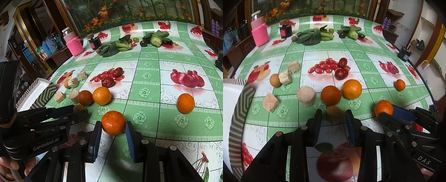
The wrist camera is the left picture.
The spot at pixel (181,127) from the mandarin at (113,124), distance, in centimetres? -> 10.0 cm
What's the z-distance of the spot at pixel (39,76) from the camera, in centimetres? -> 296.9 cm
please estimate depth for the mandarin at (113,124)
Give it in centimetres. -> 10.7 cm
distance camera the spot at pixel (181,127)
Give it in centimetres. -> 10.1 cm
Length of the straight line joining the spot at pixel (105,84) and the spot at pixel (90,121), in centimetres? -> 8.4 cm
Relative to the camera, is the spot at pixel (178,115) nearer than the spot at pixel (62,110)? Return a boolean. -> True
How far back from the lens is the spot at pixel (90,121), in centimetres? -> 15.9 cm
Range to the spot at pixel (98,79), in centimetres? -> 24.6 cm
